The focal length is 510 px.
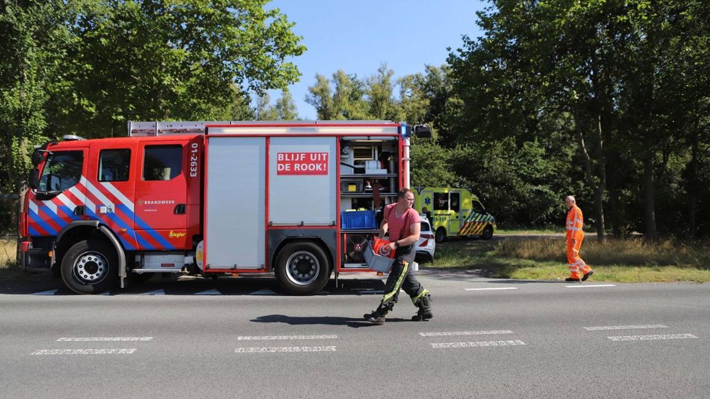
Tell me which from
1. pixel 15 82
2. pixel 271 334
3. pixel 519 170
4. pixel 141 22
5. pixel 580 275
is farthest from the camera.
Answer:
pixel 519 170

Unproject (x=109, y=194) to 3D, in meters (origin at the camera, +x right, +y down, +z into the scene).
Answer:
(-4.40, -0.10, 9.17)

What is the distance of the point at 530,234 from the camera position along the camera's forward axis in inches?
1141

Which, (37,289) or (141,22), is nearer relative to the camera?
(37,289)

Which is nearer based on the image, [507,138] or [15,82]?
[15,82]

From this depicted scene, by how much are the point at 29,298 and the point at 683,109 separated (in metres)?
17.9

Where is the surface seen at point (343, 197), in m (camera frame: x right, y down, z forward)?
(-0.21, -0.04, 9.23)

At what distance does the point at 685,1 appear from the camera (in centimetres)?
1516

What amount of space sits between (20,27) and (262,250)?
31.3 ft

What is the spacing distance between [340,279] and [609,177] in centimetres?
1568

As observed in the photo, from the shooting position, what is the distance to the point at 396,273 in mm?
6523

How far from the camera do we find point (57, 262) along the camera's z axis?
920 centimetres

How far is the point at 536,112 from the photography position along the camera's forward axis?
17.5 meters

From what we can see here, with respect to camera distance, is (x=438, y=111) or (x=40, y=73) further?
(x=438, y=111)

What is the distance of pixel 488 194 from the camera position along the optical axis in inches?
1320

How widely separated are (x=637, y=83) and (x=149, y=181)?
1449 centimetres

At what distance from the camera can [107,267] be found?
9.15m

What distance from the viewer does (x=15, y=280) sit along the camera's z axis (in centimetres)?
1059

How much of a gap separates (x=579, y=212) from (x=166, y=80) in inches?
558

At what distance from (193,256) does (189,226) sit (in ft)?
1.76

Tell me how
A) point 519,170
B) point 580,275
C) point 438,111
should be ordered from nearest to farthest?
point 580,275
point 519,170
point 438,111

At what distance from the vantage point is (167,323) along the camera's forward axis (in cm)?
677

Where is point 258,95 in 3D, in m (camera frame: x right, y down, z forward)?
(-4.02, -4.35, 21.47)
